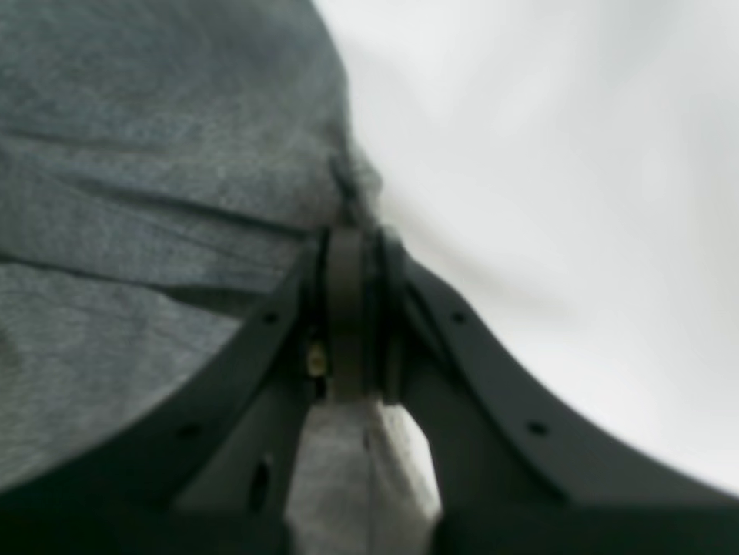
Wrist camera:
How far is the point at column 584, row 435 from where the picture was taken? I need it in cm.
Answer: 5.7 cm
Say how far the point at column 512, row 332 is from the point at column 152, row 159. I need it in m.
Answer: 0.145 m
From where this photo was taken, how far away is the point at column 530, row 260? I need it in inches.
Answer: 6.5 in
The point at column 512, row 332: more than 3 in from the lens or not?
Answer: yep
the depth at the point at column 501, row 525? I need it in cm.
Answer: 3.8 cm
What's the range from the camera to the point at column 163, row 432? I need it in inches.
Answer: 2.2 in
